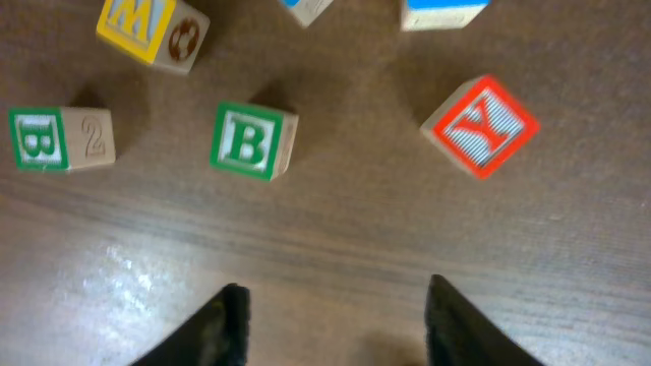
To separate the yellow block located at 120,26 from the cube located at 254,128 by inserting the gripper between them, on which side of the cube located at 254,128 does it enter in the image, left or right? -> Left.
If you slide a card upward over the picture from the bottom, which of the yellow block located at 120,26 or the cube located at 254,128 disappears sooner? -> The cube.
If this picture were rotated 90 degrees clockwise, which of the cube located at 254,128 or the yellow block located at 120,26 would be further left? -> The cube.
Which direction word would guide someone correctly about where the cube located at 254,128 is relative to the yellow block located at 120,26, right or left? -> Right.
